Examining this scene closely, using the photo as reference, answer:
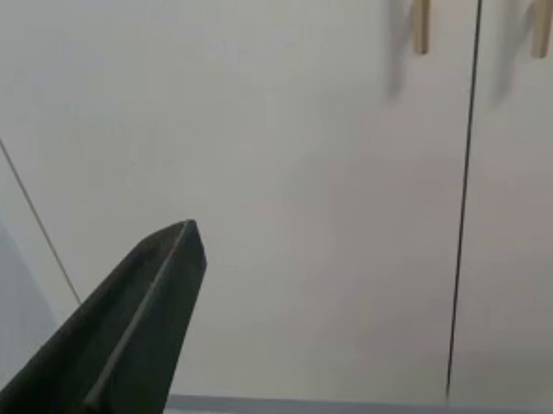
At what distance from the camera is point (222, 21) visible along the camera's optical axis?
47.0 centimetres

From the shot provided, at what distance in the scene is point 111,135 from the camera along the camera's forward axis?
0.552 meters

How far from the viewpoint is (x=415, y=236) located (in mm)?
567

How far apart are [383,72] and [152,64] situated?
178mm

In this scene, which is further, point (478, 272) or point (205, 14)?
point (478, 272)

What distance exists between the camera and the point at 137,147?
1.819ft

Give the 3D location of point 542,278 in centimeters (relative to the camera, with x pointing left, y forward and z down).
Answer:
(-26.7, 57.1, 7.0)

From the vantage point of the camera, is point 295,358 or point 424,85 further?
point 295,358

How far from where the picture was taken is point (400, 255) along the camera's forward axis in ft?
1.914

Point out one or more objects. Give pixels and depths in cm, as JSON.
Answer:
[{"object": "cabinet doors", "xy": [257, 163], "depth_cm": 54.5}]

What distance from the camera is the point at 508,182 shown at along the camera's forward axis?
0.508 m

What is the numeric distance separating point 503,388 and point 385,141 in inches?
15.12

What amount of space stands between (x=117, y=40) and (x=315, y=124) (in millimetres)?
161

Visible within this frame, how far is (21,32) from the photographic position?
50.6 cm

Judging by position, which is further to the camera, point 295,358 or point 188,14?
point 295,358

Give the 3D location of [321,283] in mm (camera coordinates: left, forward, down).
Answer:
(-48, 625, 79)

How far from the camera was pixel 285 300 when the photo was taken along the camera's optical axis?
0.649 metres

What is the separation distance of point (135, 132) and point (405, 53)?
0.236 metres
